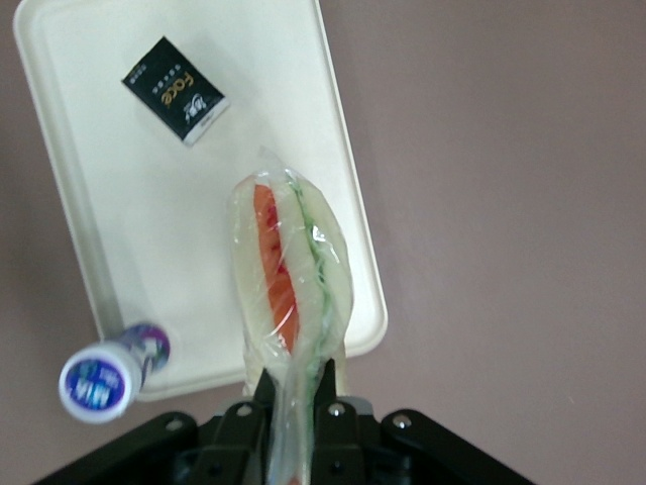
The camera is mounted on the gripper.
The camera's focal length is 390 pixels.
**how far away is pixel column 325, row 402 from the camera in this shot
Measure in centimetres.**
It's about 11.5cm away.

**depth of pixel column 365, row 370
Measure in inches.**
Looks like 14.9in.

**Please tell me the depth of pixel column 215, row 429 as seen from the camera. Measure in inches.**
The depth is 4.0in.

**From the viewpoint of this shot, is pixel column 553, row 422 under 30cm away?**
No

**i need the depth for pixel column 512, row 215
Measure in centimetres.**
It's roughly 36.8cm from the lens.

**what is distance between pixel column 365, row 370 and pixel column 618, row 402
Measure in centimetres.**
Around 25.5cm, point to point.

